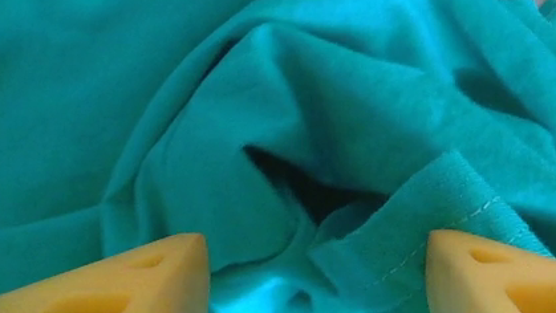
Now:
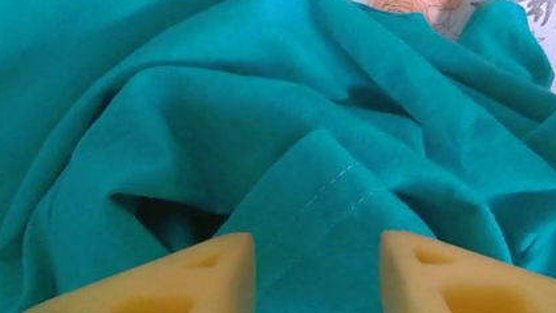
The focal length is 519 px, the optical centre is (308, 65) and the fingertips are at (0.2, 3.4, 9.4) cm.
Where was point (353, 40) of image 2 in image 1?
[477, 22]
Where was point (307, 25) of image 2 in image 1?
out of view
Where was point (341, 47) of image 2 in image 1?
[461, 27]
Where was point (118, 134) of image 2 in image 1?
[240, 87]
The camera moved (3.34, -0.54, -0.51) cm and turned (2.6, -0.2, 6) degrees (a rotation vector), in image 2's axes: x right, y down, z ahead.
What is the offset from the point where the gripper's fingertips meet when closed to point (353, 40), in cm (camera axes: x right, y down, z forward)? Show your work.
Match in image 1: (477, 22)
Lens distortion: small
With the camera's turn undone = (477, 22) rotated by (-2.6, 0.2, -6) degrees = (474, 28)
Parallax in x = 474 − 353 = 121 px
Pixels from centre = 474 − 308 = 166 px
Depth = (focal length × move right − pixels from centre × move ahead) ÷ parallax = (519 × 3.34 − 166 × (-0.51)) ÷ 121 = (1733.46 − (-84.66)) ÷ 121 = 1818.12 ÷ 121 = 15.0 cm
Right of the camera = (x − centre x) × depth ÷ focal length = (353 − 308) × 15.0 ÷ 519 = 1.3 cm
Down from the camera = (y − centre y) × depth ÷ focal length = (40 − 65) × 15.0 ÷ 519 = -0.7 cm
Offset = (right, down, depth) − fingertips = (1.3, -0.7, 15.0) − (0.2, 3.4, 9.4) = (1.1, -4.1, 5.6) cm
Is that point where the fingertips would close? no
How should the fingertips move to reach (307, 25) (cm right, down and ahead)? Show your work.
Match in image 1: out of view, so can't triangulate
Depth by eye ≈ 15.2 cm
Right of the camera = (x − centre x) × depth ÷ focal length = (307 − 308) × 15.2 ÷ 519 = 0.0 cm
Down from the camera = (y − centre y) × depth ÷ focal length = (25 − 65) × 15.2 ÷ 519 = -1.2 cm
Offset = (right, down, depth) − fingertips = (0.0, -1.2, 15.2) − (0.2, 3.4, 9.4) = (-0.2, -4.6, 5.8) cm
Is that point where the fingertips would close? no
